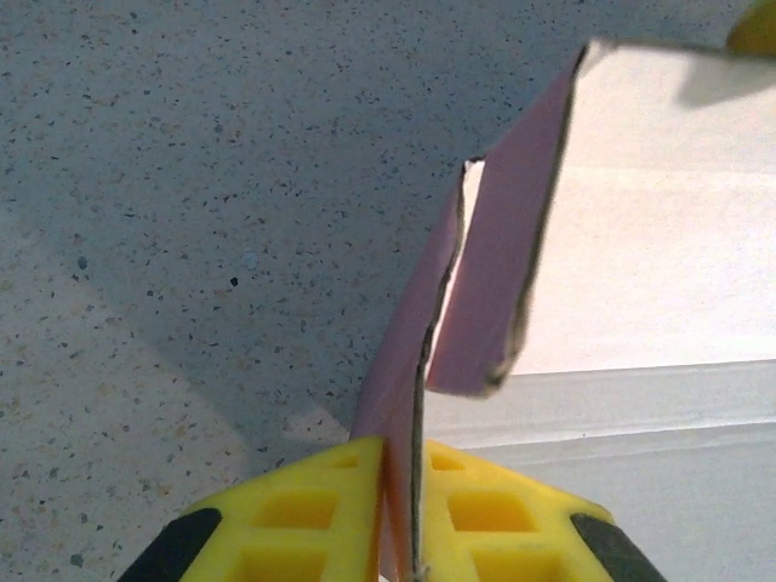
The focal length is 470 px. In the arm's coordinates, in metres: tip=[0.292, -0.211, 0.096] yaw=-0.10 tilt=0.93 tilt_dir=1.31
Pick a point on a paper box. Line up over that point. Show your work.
Paper box: pixel (583, 326)
Spot straight below the gripper: (345, 486)
Offset right in the picture ≈ 0.082 m
Offset up in the picture ≈ 0.054 m
Picture right, in the arm's axes = (cos(yaw), sin(yaw)) = (cos(-0.10), sin(-0.10)) = (0.995, -0.100)
Picture up, in the arm's axes = (-sin(yaw), cos(yaw)) = (0.100, 0.995)
Move = offset right × picture right + offset up × picture up = 0.082 × (0.995, -0.100) + 0.054 × (0.100, 0.995) = (0.087, 0.046) m
Goal = tip + move = (0.292, -0.211) + (0.087, 0.046) = (0.379, -0.165) m
Length of the move = √(0.087² + 0.046²) = 0.098 m
Lined up before the move (within 0.02 m)? 0.098 ≥ 0.02, so no
